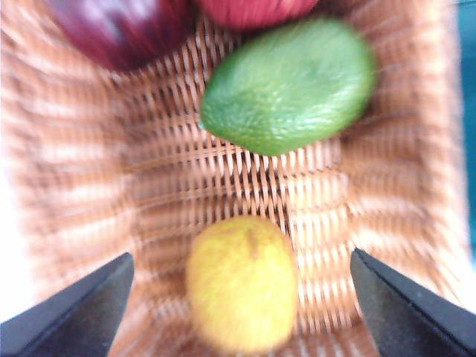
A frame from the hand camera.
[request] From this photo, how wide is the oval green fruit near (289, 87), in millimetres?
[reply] around 53 mm
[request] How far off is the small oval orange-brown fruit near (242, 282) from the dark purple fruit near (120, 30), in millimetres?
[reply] around 125 mm
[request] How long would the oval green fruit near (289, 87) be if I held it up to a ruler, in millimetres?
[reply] around 84 mm
